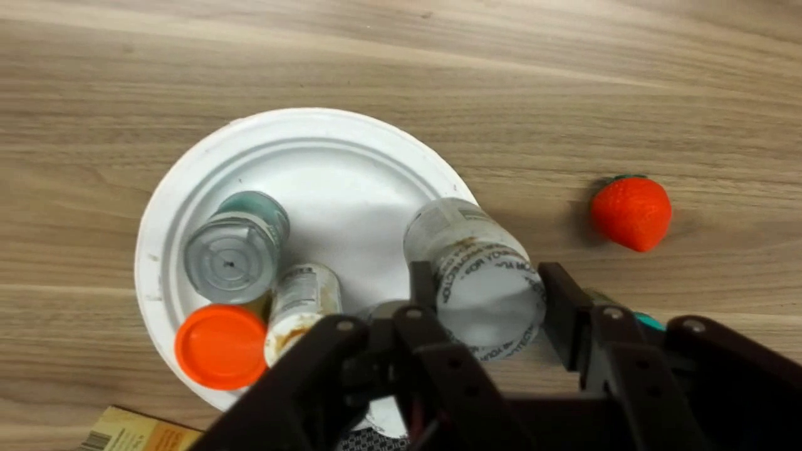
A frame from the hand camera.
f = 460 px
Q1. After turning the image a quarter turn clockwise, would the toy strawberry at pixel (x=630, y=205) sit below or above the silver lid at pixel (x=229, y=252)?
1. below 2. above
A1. 1

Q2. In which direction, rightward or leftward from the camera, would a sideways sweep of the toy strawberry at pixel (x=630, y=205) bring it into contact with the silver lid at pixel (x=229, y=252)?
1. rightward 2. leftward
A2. 2

